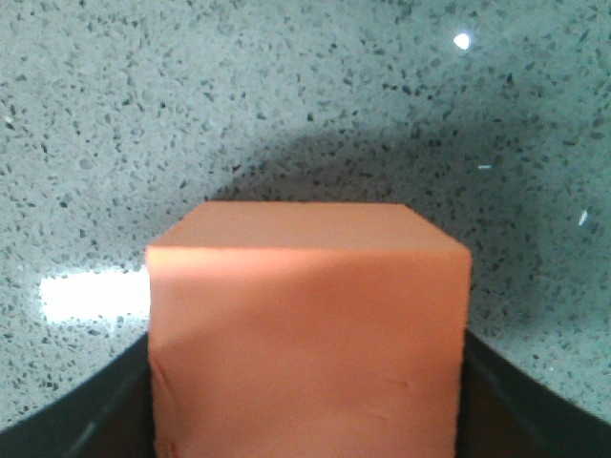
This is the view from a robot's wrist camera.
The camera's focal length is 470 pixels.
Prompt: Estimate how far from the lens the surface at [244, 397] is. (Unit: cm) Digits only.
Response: 9.1

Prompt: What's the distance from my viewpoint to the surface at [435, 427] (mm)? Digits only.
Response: 93

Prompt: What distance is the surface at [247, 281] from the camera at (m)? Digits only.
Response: 0.088

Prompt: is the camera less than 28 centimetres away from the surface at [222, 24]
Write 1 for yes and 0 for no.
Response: 1

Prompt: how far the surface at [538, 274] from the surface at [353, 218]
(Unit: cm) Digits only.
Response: 7.1

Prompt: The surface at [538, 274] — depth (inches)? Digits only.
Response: 5.9

